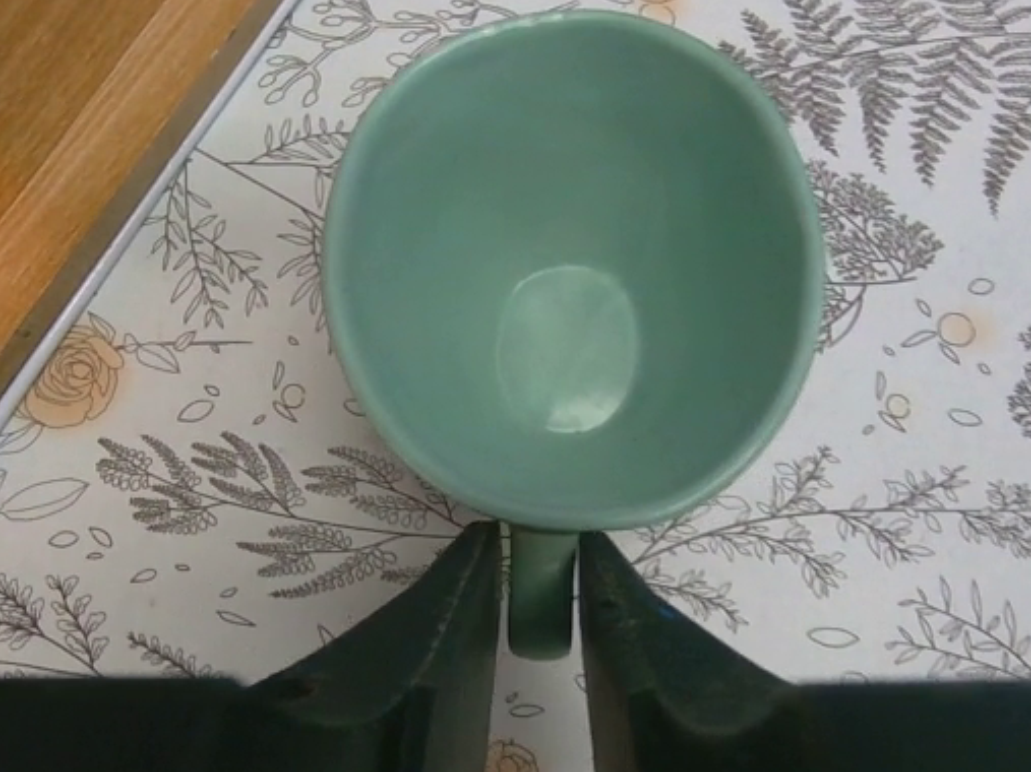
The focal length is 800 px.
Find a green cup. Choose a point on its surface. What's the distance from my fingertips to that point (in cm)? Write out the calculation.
Where the fingertips would meet: pixel (537, 546), depth ≈ 14.9 cm
Green cup: pixel (572, 279), depth ≈ 19.0 cm
Forward = object depth - fingertip depth = 19.0 - 14.9 = 4.1 cm
Right of the fingertips ≈ 0.8 cm
Down from the fingertips ≈ -5.9 cm
Distance = √(forward² + right² + down²) = √(4.1² + 0.8² + (-5.9)²) = 7.2 cm
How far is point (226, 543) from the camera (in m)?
0.19
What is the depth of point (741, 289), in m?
0.15
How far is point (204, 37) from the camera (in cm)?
19.8
